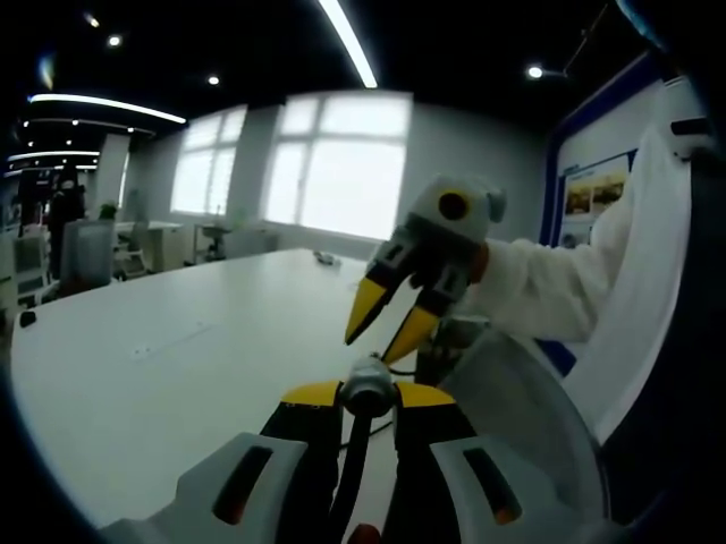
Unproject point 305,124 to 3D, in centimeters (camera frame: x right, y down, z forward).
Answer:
(-74.9, -183.4, 247.3)

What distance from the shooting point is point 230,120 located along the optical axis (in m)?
2.65

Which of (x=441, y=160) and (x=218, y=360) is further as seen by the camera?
(x=441, y=160)

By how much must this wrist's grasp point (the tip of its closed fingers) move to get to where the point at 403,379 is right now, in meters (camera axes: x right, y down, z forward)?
(0.085, 0.198, 0.425)

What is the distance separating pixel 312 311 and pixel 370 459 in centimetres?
62.0

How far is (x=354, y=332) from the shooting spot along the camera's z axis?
156 millimetres

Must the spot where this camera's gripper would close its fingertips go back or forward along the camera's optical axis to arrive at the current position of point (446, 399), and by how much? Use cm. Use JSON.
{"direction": "back", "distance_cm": 3.1}

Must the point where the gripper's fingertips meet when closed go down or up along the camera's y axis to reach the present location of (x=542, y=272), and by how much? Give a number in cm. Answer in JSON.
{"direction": "up", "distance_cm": 6.0}

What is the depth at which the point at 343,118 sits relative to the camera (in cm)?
237.3

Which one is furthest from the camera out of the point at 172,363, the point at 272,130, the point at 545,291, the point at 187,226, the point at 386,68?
the point at 187,226

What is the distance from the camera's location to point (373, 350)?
65.8 cm

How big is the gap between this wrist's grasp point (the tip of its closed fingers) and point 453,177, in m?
0.18

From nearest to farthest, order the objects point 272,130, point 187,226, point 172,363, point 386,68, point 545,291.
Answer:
point 545,291
point 172,363
point 386,68
point 272,130
point 187,226

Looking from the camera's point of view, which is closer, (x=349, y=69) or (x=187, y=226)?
(x=349, y=69)

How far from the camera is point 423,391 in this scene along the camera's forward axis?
0.10 m

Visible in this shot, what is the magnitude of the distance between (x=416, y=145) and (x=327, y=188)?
1098mm

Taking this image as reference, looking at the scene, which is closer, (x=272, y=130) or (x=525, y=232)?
(x=525, y=232)

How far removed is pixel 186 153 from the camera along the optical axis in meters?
2.91

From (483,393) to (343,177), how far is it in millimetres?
2571

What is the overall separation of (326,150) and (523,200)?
7.396 feet

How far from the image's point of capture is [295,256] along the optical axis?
1.83 metres

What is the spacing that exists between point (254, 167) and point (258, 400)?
122.25 inches

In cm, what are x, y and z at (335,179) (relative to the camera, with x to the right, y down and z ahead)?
(-35.3, -105.0, 253.1)

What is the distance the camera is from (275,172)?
2.67 meters

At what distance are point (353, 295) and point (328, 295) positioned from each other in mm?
125

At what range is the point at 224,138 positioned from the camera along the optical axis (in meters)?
2.72

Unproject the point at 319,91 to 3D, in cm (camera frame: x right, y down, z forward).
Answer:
(-59.4, -228.3, 233.3)
